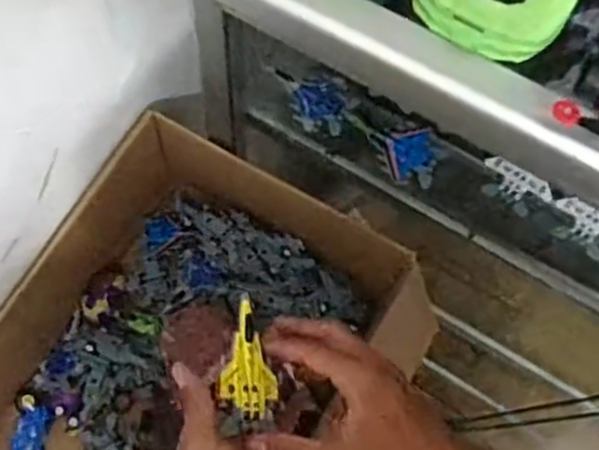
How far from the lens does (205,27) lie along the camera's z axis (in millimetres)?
471

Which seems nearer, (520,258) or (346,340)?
(346,340)

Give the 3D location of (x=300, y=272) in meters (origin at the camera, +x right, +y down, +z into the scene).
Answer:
(-0.001, 0.048, 0.751)

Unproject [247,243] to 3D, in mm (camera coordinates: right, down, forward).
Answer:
(-55, 19, 737)

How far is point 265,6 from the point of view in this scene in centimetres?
41.7

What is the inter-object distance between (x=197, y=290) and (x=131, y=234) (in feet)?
0.372

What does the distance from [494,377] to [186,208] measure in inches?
29.16

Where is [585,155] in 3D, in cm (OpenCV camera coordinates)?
(14.6, -3.7, 39.0)

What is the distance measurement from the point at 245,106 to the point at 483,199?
224 mm

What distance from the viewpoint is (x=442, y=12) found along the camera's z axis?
389 mm

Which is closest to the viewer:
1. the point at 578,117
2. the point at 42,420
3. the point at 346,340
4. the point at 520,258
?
the point at 578,117

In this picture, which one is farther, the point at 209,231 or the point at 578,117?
the point at 209,231

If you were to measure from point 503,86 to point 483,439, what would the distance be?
103.3 cm

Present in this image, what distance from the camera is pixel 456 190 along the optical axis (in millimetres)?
637

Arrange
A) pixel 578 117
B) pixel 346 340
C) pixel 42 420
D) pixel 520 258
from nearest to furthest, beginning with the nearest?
1. pixel 578 117
2. pixel 346 340
3. pixel 520 258
4. pixel 42 420

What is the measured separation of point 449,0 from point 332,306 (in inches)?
16.67

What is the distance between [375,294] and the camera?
74.4cm

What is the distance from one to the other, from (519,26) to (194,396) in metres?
0.280

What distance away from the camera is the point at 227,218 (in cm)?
74.1

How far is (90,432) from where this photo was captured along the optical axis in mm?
714

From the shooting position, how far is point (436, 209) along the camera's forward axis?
2.110 ft

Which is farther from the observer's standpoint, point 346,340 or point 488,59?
point 346,340

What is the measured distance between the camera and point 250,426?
468mm
